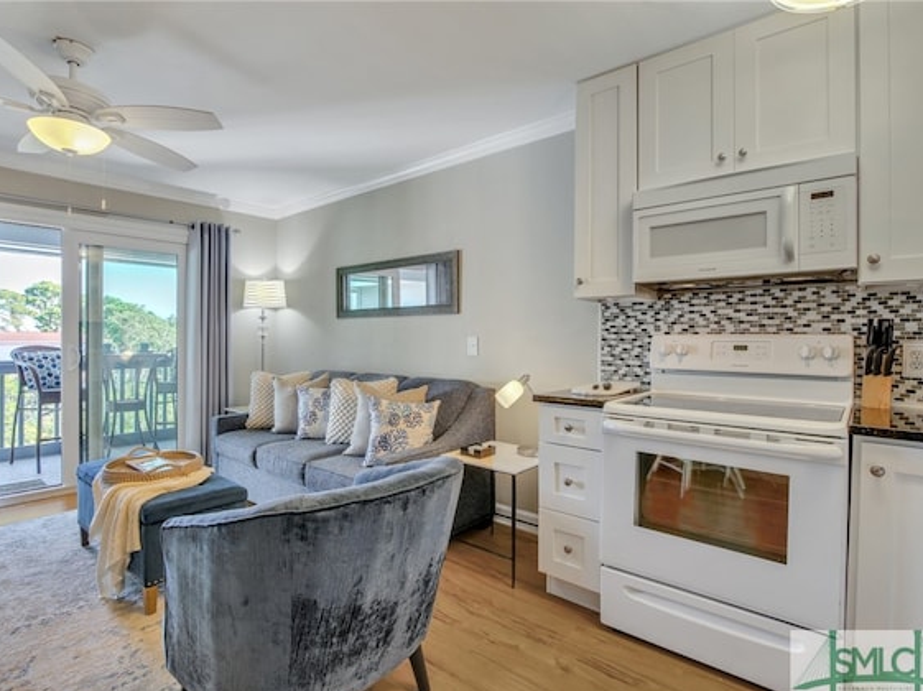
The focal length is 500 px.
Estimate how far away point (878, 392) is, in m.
1.852
